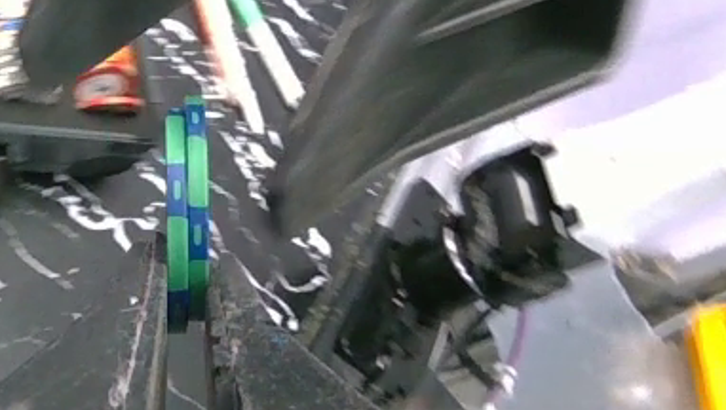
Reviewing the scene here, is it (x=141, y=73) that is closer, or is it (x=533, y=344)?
(x=141, y=73)

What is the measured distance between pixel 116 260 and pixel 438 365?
0.253 meters

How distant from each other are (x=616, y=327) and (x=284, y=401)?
788 millimetres

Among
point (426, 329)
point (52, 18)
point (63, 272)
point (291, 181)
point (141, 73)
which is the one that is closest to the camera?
point (291, 181)

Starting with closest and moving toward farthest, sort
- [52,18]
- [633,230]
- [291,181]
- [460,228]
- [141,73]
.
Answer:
[291,181]
[52,18]
[141,73]
[633,230]
[460,228]

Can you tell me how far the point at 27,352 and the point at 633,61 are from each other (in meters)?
0.600

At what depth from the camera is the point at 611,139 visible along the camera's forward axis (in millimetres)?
508

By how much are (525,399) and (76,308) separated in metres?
0.379

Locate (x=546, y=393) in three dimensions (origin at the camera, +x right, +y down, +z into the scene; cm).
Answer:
(13.9, 14.8, 69.5)

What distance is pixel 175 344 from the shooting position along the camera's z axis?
1.501 feet

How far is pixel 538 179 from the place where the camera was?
525mm

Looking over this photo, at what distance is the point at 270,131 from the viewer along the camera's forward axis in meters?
0.594

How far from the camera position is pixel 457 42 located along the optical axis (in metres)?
0.144

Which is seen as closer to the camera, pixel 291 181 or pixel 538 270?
pixel 291 181

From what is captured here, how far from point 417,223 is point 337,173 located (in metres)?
0.514

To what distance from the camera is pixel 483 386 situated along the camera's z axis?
2.084 ft

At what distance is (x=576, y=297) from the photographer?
796mm

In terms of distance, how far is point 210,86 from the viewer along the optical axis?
0.569 m

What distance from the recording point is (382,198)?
2.149ft

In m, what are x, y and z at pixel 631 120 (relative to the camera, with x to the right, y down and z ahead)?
(0.150, -0.049, 0.505)

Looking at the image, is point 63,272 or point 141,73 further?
point 141,73

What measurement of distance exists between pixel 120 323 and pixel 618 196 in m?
0.436

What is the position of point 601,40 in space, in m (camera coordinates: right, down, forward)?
(0.044, -0.031, 0.165)
